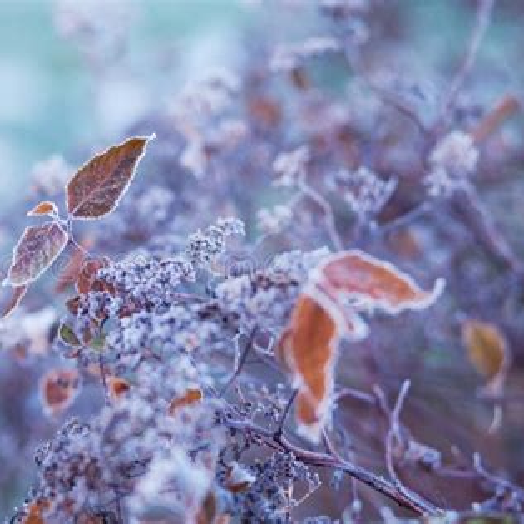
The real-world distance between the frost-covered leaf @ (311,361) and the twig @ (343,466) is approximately 4 cm.
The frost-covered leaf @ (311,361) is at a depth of 33 cm.
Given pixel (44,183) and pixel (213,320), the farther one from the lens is pixel (44,183).
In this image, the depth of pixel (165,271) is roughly 37 cm.
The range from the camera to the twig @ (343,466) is 36 cm.
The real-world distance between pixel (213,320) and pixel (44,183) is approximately 16 cm.
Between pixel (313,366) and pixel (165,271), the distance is 5 cm.
